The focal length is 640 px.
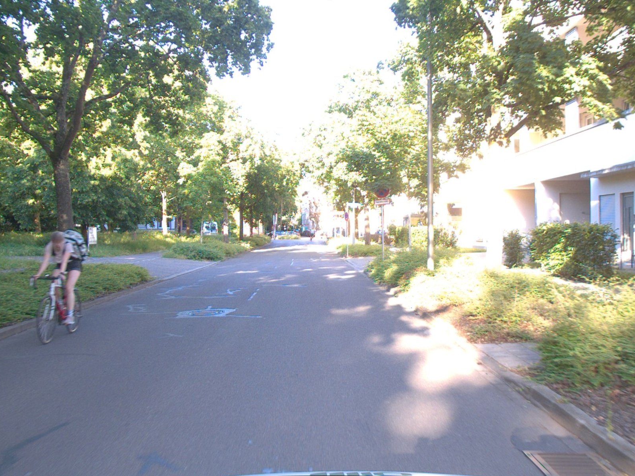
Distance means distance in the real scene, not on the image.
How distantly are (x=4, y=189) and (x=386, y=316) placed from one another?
115 feet

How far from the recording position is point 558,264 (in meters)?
19.9

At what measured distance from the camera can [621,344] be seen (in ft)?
20.3

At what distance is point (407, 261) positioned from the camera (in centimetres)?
1835

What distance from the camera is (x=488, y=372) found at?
289 inches

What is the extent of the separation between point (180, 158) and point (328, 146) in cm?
1230

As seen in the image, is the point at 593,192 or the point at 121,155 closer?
the point at 593,192

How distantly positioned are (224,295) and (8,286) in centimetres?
511

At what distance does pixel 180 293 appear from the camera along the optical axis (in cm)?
1699

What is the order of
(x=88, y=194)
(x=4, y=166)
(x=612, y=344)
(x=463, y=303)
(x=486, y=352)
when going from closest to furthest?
(x=612, y=344), (x=486, y=352), (x=463, y=303), (x=88, y=194), (x=4, y=166)

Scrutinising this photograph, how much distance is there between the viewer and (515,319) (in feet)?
31.0

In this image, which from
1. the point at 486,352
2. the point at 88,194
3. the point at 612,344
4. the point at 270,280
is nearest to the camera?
the point at 612,344

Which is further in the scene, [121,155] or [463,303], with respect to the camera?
[121,155]

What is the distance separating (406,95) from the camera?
23.7 metres

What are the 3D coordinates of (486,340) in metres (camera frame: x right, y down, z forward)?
(2.42, 1.39, 9.11)

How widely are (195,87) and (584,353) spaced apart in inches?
663

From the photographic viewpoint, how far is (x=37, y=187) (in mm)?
34615

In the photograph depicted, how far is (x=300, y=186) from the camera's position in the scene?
2310 inches

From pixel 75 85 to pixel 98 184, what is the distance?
1470cm

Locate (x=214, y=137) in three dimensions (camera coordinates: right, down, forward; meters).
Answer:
(-7.68, -7.20, 48.14)

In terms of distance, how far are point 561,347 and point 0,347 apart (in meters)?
7.82

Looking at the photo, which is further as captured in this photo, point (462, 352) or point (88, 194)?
point (88, 194)

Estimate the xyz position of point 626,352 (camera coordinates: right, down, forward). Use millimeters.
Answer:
(2953, 1045, 6076)
